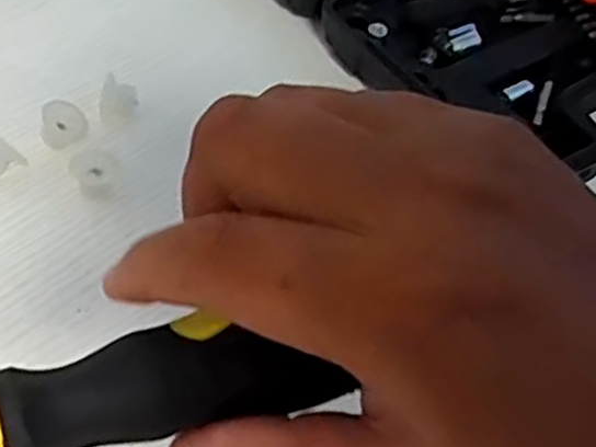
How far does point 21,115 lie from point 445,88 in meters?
0.229

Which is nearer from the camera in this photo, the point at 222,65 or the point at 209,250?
the point at 209,250

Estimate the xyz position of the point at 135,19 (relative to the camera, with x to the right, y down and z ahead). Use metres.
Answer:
(-0.098, -0.122, 0.471)

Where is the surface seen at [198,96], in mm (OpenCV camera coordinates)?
(-54, -69, 431)

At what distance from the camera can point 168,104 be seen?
42.7 centimetres

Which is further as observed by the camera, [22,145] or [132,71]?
[132,71]

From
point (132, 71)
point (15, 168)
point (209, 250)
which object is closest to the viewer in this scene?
point (209, 250)

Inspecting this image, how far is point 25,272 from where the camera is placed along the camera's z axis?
1.157 ft

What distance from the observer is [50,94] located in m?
0.431

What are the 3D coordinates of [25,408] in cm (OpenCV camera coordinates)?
(-5.2, 3.5, 14.5)

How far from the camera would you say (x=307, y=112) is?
0.504ft

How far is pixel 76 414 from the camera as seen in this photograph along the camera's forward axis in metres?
0.147

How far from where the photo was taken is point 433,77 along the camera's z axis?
1.466 feet

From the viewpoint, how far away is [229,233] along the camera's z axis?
0.475ft

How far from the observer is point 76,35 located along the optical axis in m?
0.462

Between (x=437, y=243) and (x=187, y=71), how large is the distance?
329 mm

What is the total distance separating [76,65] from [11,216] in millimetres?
116

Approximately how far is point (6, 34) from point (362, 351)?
0.393 m

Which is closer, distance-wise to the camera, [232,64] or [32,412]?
[32,412]

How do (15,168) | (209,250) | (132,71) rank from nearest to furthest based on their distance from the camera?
(209,250) → (15,168) → (132,71)

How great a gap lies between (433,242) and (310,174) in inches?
1.01

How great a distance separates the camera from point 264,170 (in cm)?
14.8
